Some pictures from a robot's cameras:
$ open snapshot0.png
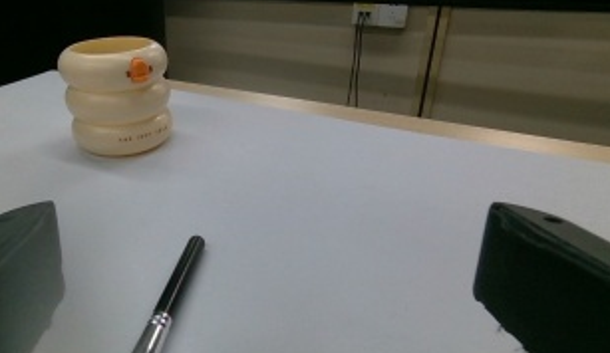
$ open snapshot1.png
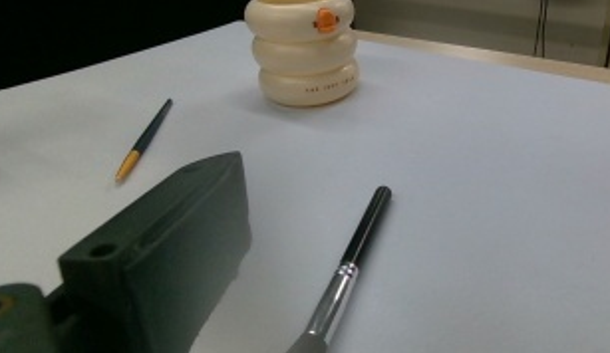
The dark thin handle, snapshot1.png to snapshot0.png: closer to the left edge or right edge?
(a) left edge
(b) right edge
a
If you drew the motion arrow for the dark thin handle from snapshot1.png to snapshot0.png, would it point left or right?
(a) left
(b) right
a
